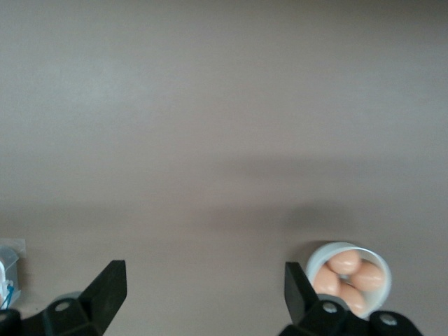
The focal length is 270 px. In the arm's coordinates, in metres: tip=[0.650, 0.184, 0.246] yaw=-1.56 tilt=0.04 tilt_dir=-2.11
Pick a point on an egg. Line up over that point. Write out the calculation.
Egg: at (325, 283)
Going straight down, the gripper lands at: (211, 186)
Offset right in the picture ≈ 0.164 m
Offset up in the picture ≈ -0.140 m
Picture right, in the arm's axes = (cos(yaw), sin(yaw)) = (cos(-1.56), sin(-1.56)) = (0.011, -1.000)
Picture up, in the arm's axes = (-sin(yaw), cos(yaw)) = (1.000, 0.011)
Move = offset right × picture right + offset up × picture up = 0.164 × (0.011, -1.000) + (-0.140) × (1.000, 0.011) = (-0.138, -0.166) m
New position = tip + move = (0.650, 0.184) + (-0.138, -0.166) = (0.512, 0.018) m
Distance to move = √((-0.138)² + (-0.166)²) = 0.216 m
Lined up already (within 0.02 m)? 0.216 ≥ 0.02, so no
